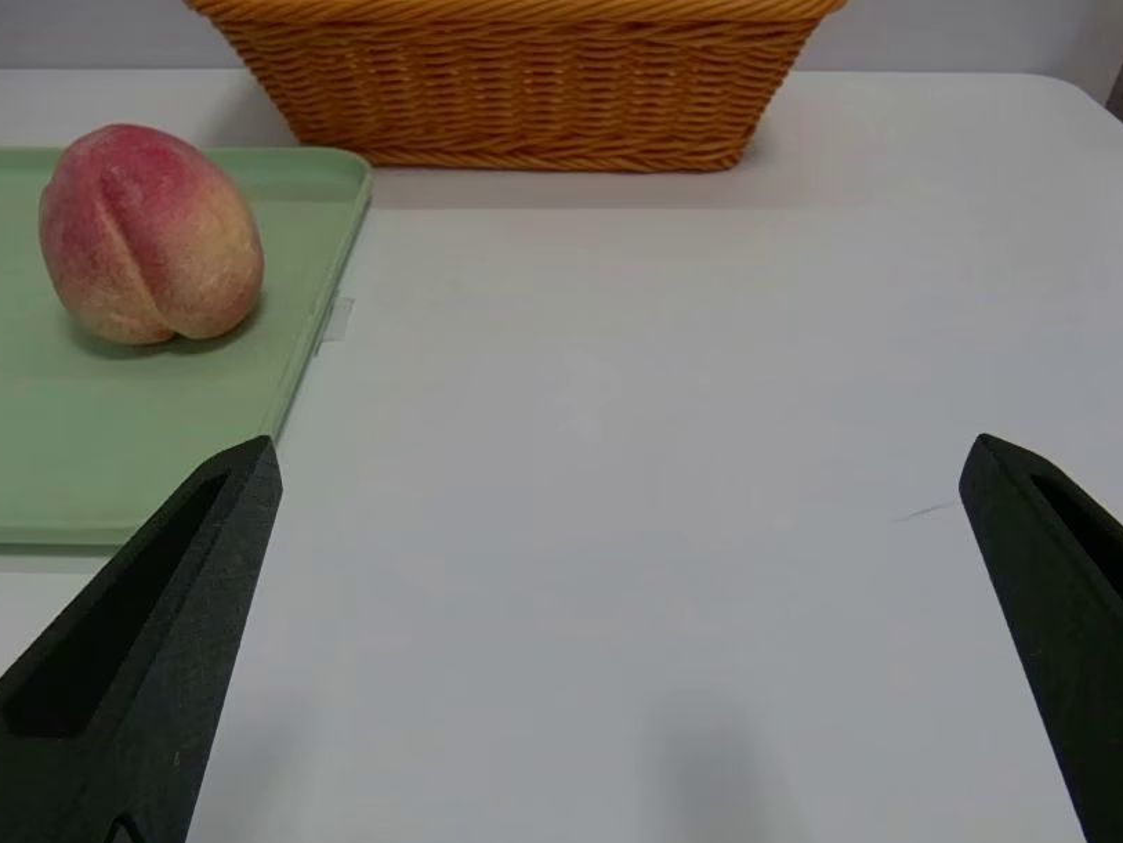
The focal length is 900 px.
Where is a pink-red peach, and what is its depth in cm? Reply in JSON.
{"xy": [151, 232], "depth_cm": 28.8}
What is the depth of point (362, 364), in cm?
32.8
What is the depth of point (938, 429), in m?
0.299
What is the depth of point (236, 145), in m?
0.480
